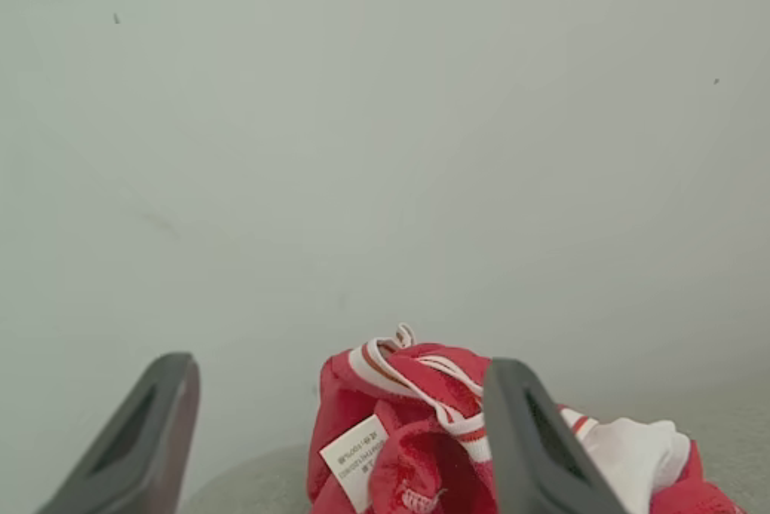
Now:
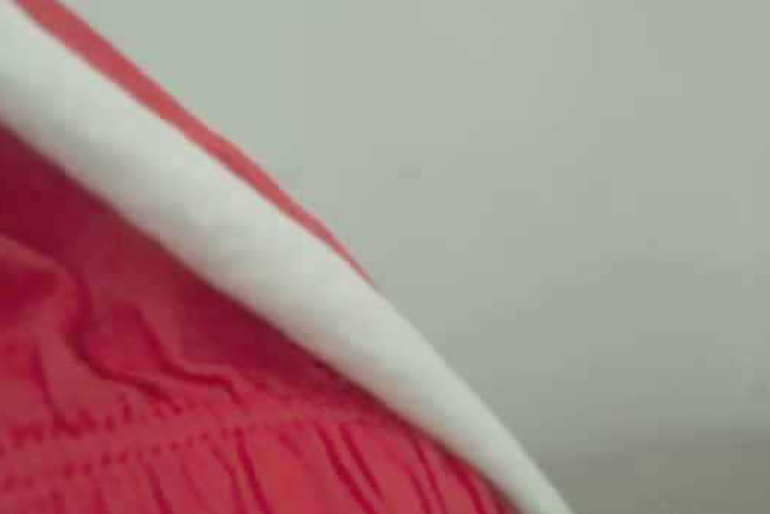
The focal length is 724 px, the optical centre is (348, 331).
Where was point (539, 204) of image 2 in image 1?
[649, 89]
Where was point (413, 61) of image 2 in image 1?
out of view
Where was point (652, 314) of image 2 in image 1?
[769, 216]
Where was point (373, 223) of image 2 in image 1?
[461, 116]
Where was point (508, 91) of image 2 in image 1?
out of view
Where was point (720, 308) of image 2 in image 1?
out of view
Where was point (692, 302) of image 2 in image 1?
out of view
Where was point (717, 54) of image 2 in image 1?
out of view
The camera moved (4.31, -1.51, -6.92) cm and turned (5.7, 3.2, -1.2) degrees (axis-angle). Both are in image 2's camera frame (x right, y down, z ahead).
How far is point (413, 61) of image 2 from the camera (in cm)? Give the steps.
Same point in image 1: out of view, so can't triangulate
Depth ~ 69.8 cm
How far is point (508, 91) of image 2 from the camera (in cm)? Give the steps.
Same point in image 1: out of view, so can't triangulate
Depth ~ 73.1 cm
